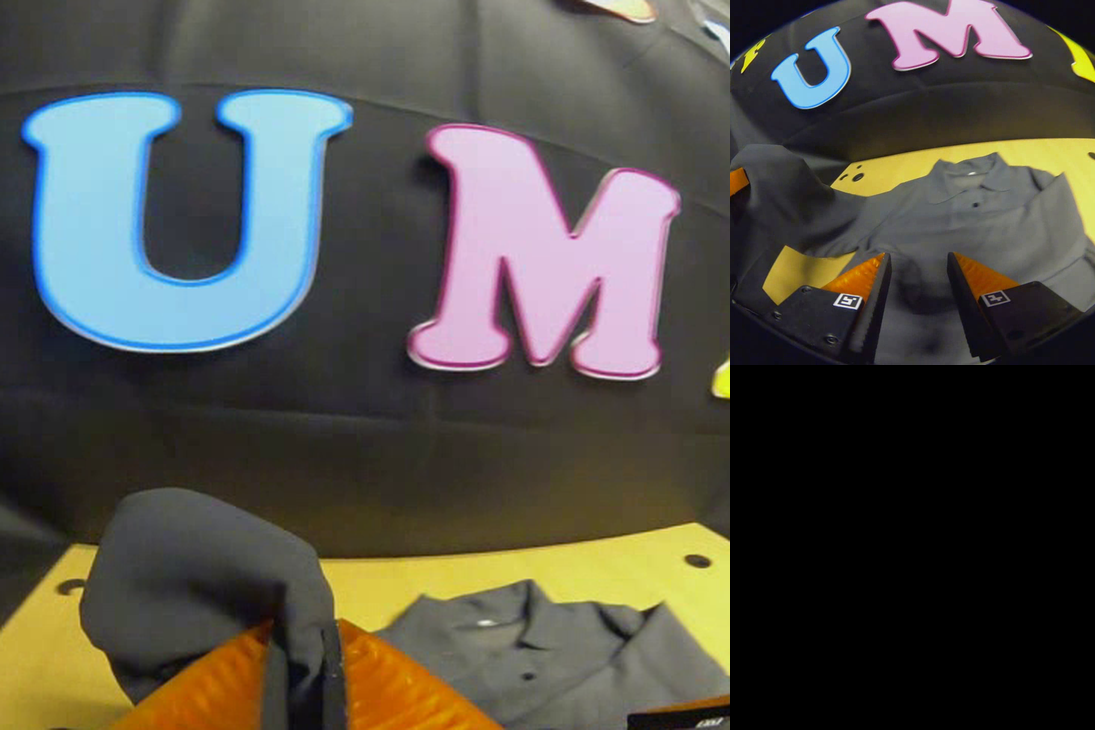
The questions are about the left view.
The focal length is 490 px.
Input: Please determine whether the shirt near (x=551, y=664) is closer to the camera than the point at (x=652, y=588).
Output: Yes
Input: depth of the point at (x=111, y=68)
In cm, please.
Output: 36.3
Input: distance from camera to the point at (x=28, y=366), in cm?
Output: 42.7
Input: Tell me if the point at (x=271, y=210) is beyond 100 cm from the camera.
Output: No
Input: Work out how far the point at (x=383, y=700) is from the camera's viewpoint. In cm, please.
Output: 8.2
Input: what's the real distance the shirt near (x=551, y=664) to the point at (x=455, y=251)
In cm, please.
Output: 49.6
